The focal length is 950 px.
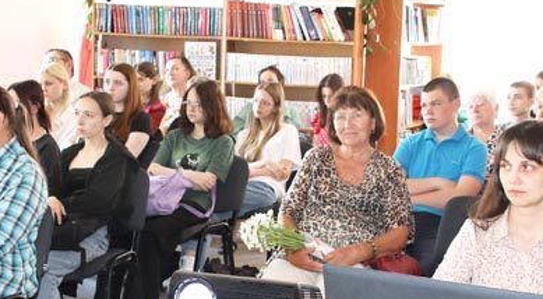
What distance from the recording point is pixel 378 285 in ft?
5.77

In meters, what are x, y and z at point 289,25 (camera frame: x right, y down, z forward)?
(0.15, -1.05, 8.09)

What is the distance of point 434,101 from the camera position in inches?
173

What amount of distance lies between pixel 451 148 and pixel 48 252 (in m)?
1.93

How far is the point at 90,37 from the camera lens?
8.56 metres

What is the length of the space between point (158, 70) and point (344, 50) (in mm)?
1615

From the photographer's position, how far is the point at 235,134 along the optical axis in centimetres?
616

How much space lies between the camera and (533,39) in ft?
30.0

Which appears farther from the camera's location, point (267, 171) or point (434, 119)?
point (267, 171)

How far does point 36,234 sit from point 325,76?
13.6 ft

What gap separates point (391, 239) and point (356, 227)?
0.50ft

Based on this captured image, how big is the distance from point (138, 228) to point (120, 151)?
403 millimetres

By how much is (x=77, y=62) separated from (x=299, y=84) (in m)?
2.53

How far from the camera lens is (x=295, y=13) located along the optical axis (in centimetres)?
805

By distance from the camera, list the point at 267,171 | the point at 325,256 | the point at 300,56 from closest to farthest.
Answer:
the point at 325,256
the point at 267,171
the point at 300,56

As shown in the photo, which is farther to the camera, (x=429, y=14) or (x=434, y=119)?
(x=429, y=14)

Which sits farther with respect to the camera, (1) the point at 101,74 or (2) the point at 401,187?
(1) the point at 101,74

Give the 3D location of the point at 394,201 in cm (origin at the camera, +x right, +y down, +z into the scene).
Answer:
(48, 21, 376)

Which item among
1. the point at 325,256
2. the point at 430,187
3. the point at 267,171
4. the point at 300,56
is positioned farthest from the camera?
the point at 300,56

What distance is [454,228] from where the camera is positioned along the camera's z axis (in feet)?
11.2

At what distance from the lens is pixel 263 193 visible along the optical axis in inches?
220

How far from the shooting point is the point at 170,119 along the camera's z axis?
696 centimetres

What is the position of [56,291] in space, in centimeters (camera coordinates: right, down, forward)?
(-89, 59, 387)
